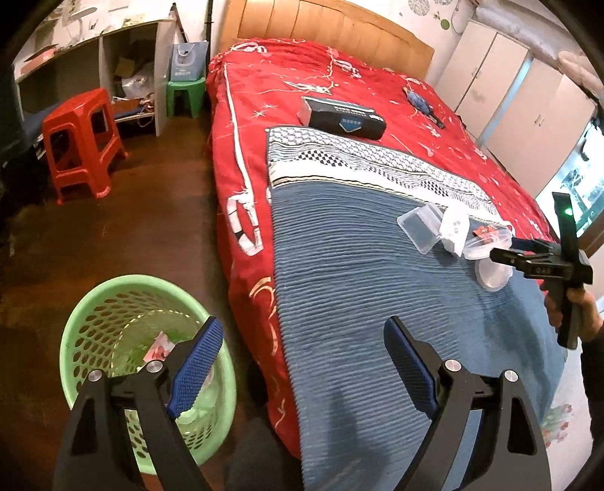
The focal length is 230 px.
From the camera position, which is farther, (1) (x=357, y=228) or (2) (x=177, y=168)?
(2) (x=177, y=168)

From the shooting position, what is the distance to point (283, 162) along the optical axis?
1.041 ft

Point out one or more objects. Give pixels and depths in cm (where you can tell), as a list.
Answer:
- black box (344, 119): 40.0 cm
- red bedspread (295, 76): 70.2 cm
- red stool (81, 140)
- green basket (94, 314)
- green stool (196, 92): 113.4 cm

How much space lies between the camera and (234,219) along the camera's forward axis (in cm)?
28.4

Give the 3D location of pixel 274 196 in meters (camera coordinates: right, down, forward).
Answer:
(-0.033, -0.074, 0.281)

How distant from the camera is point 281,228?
25.6 cm

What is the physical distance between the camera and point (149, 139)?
1.047 metres

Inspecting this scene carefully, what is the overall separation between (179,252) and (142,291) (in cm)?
52.9

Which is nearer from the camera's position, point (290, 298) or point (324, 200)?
point (290, 298)

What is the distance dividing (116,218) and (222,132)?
68.8cm

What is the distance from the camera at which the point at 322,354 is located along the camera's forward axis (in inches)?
7.26

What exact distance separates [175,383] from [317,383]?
13.6 cm

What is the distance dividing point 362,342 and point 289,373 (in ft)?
0.228

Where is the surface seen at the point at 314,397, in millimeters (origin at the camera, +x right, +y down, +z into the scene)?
(10, 114, 164)

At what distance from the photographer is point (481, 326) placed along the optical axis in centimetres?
22.4

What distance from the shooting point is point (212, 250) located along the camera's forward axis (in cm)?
79.7

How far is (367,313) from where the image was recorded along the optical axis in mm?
200

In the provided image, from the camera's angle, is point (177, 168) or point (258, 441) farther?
point (177, 168)
